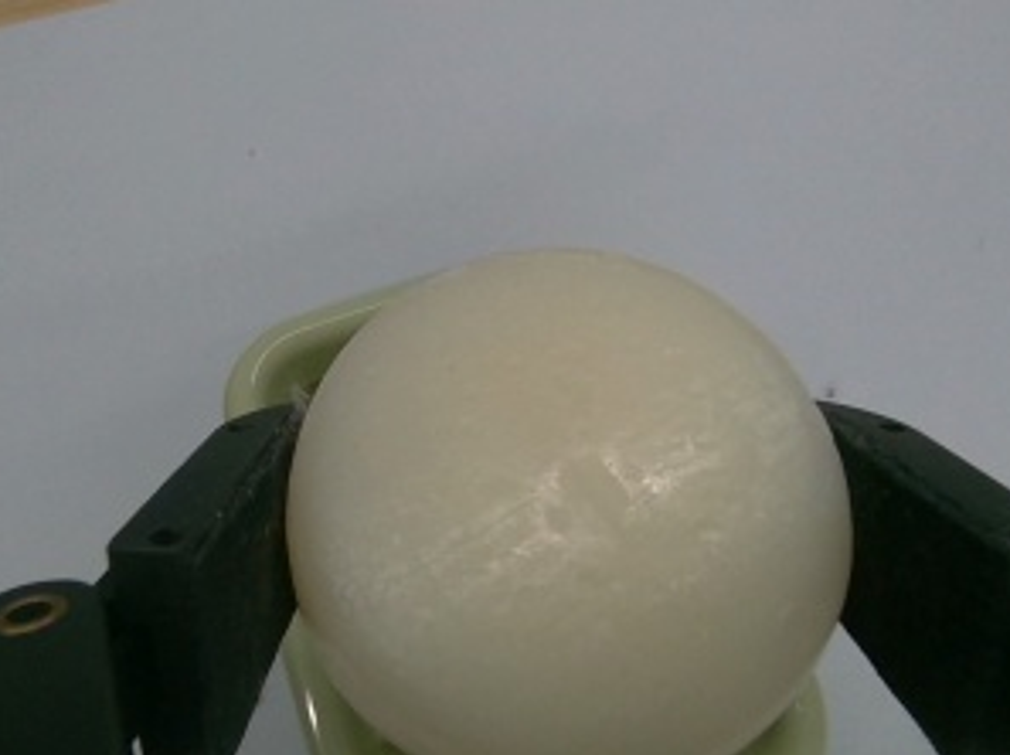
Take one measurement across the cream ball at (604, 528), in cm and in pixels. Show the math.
Actual size ≈ 6.1 cm
Endpoints: (290, 528), (848, 528)
Size in the image = 848 − 290 = 558 px
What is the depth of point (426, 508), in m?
0.075
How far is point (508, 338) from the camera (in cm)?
8.1
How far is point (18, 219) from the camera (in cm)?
21.4
